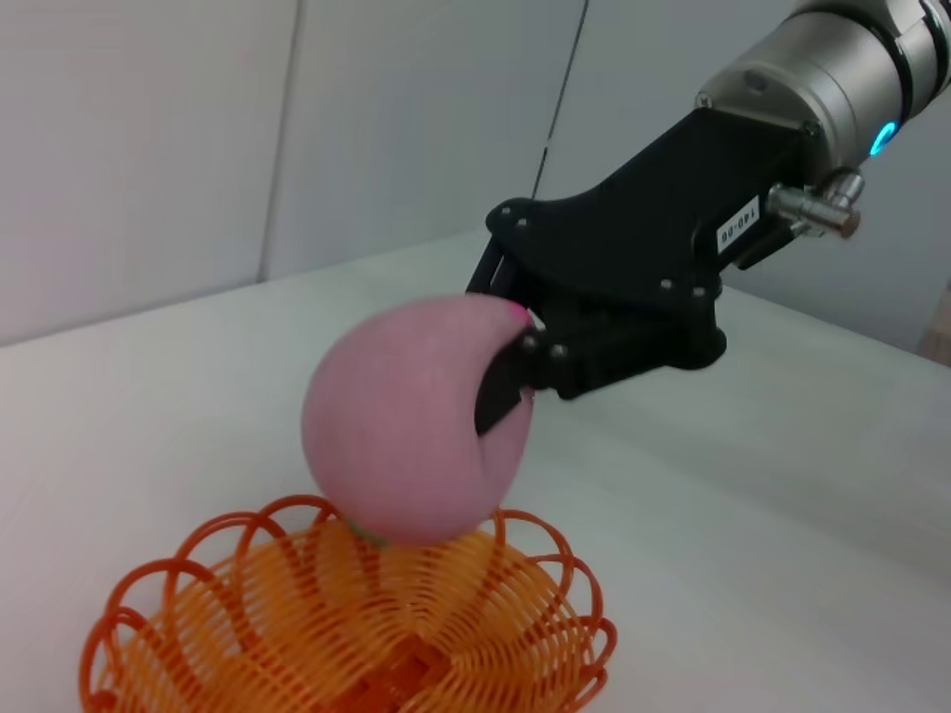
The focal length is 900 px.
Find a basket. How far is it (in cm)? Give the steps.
Pixel: (318, 620)
Opposite edges: (107, 604), (602, 604)
Apparent span = 602 - 107 = 495 px
Actual span ≈ 15.4 cm
Distance = focal length × actual span / apparent span = 900 × 15.4 / 495 = 28.0 cm
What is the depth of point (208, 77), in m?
0.488
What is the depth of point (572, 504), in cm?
43.1
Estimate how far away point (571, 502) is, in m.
0.432
